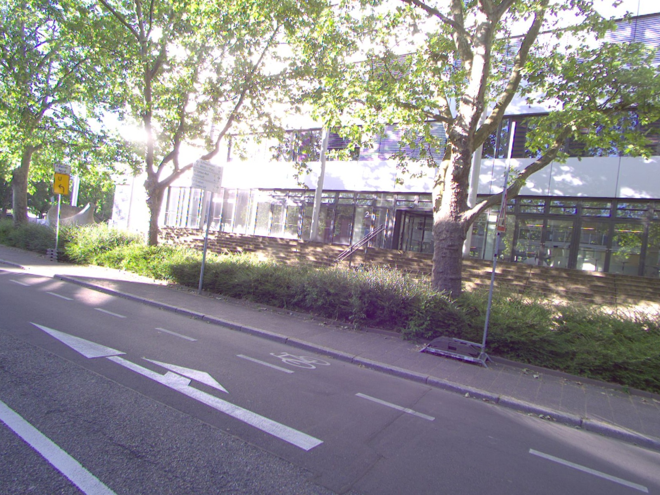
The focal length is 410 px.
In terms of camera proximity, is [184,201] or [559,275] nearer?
[559,275]

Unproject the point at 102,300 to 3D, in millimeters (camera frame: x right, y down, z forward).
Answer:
(-5188, 1165, 9130)

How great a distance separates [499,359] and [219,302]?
666 cm

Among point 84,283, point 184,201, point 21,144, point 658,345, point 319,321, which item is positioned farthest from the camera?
point 184,201

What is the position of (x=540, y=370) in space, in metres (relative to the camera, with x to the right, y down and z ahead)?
(3.63, 2.04, 7.05)

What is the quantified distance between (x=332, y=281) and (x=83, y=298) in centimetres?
569

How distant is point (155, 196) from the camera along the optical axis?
13789mm

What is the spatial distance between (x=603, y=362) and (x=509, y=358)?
142 cm

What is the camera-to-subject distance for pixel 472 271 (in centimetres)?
1528

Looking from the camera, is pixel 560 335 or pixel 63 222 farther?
pixel 63 222

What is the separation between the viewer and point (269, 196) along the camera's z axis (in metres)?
28.4

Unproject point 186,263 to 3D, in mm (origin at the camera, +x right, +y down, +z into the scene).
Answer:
(-4407, 485, 12369)

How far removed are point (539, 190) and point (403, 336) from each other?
1412cm

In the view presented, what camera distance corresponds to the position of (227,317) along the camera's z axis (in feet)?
28.7

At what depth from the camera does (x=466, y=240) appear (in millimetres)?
9000

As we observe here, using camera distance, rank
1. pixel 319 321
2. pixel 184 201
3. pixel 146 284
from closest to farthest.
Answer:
pixel 319 321
pixel 146 284
pixel 184 201

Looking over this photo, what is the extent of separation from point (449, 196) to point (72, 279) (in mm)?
10351

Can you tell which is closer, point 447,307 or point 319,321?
point 447,307

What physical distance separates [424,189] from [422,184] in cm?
32

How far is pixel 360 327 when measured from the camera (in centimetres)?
880

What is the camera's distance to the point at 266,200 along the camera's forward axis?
28.2 meters

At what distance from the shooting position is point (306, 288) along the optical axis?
31.9ft

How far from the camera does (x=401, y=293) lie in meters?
8.65
